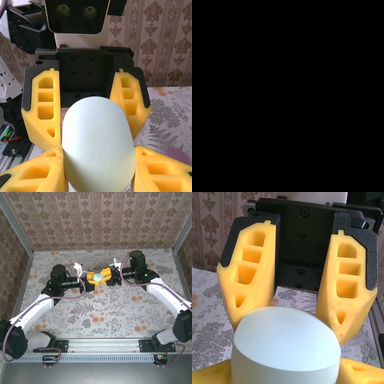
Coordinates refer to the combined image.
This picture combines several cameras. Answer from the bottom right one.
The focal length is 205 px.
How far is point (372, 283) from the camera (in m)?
0.10
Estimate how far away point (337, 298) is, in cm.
9.7
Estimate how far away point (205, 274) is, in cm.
74.7
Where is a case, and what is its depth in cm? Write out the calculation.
Pixel: (285, 355)
Edge pixels: (231, 362), (339, 362)
Apparent span = 339 - 231 = 108 px
Real span ~ 3.7 cm
Distance from the camera = focal length * real span / apparent span = 205 * 3.7 / 108 = 7.0 cm
